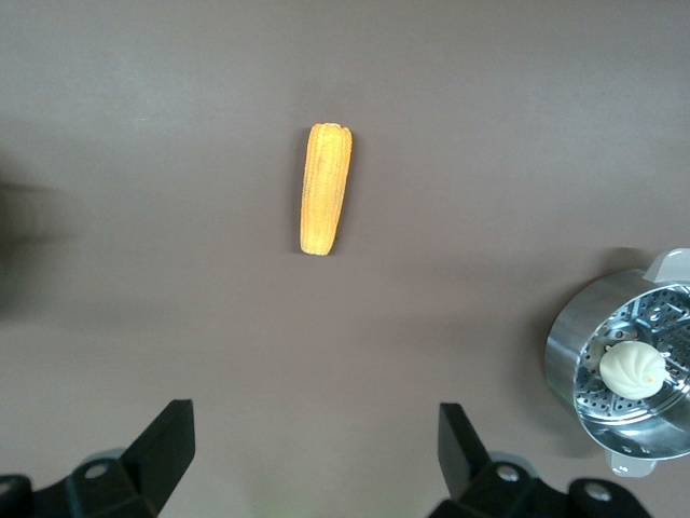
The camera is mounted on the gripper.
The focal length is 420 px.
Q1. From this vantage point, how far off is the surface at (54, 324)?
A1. 552 mm

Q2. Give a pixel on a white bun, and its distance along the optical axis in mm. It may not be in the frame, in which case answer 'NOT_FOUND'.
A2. (634, 368), 541 mm

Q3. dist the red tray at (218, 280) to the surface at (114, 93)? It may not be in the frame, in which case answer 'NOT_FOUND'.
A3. NOT_FOUND

